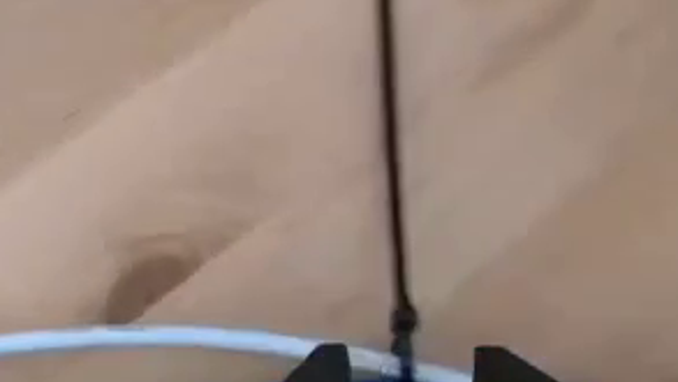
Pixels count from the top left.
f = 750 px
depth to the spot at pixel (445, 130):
7.6 in.
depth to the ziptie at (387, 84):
7.7 in.
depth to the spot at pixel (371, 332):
7.2 in.
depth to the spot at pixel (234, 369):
7.0 in.
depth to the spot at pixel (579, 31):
8.0 in.
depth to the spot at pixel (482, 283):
7.4 in.
